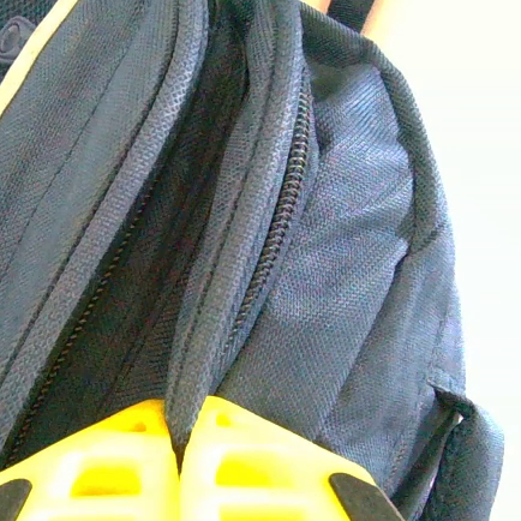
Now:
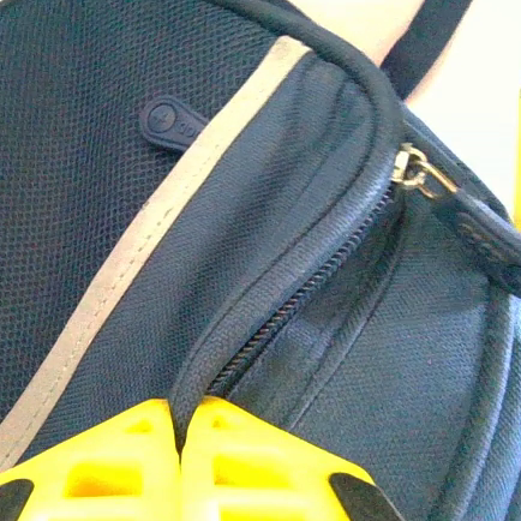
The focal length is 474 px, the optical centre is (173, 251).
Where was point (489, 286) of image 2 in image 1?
[413, 166]
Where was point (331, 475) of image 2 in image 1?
on the gripper
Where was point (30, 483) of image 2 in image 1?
on the gripper
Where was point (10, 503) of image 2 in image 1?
on the gripper
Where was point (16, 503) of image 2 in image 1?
on the gripper
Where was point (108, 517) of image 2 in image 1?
on the gripper
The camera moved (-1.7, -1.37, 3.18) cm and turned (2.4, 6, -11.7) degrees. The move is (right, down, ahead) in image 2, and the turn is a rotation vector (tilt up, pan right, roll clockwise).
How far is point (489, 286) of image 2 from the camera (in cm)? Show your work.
Match in image 1: (413, 166)
Lens distortion: small
Corrected for the turn = (413, 166) rotated by (-2.4, -6, 11.7) degrees = (362, 233)
Disparity in x = 362 - 489 = -127 px
Pixels from centre = 362 - 173 = 189 px
Depth = (focal length × move right - pixels from centre × move ahead) / disparity = (474 × (-1.7) - 189 × 3.18) / (-127) = (-805.8 - 601.02) / (-127) = -1406.82 / (-127) = 11.1 cm
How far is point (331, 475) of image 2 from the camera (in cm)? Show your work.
Match in image 1: it moves with the camera, so can't triangulate
Depth by eye ≈ 6.3 cm
